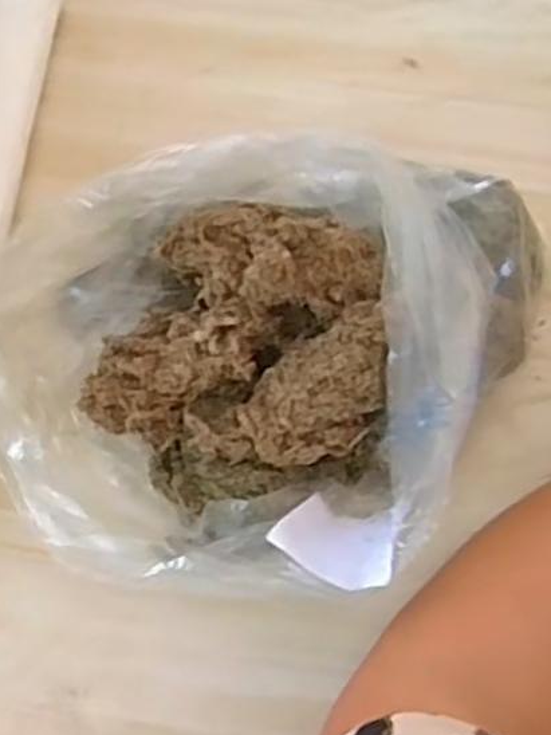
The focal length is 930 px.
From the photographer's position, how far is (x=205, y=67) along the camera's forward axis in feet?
1.57

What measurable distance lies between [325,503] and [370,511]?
1.9 cm

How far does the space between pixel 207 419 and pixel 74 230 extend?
95 mm

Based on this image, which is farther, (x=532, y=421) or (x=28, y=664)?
(x=532, y=421)

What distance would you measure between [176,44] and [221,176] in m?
0.14

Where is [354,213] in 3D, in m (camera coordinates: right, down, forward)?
(0.033, -0.065, 0.399)

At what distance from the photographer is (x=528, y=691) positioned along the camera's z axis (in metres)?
0.32

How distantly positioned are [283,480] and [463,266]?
110 millimetres

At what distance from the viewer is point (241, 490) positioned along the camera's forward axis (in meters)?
0.37

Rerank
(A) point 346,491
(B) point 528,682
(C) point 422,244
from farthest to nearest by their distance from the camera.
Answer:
(A) point 346,491, (C) point 422,244, (B) point 528,682

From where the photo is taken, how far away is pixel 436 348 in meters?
0.35

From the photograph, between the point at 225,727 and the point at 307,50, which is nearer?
the point at 225,727

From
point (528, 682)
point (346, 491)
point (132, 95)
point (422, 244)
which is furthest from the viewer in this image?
point (132, 95)

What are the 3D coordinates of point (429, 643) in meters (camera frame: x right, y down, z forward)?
(0.053, 0.094, 0.316)

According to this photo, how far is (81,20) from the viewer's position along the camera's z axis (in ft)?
1.59

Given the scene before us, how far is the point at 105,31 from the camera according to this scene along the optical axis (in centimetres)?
48.3

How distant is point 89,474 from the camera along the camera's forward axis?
1.226 feet

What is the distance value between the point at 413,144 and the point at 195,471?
0.681 ft

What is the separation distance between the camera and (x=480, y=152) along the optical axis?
1.543 ft

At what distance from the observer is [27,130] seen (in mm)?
449

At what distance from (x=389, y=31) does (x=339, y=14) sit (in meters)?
0.03

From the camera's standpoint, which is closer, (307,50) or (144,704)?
(144,704)

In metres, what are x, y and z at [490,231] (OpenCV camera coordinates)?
(0.092, -0.058, 0.407)
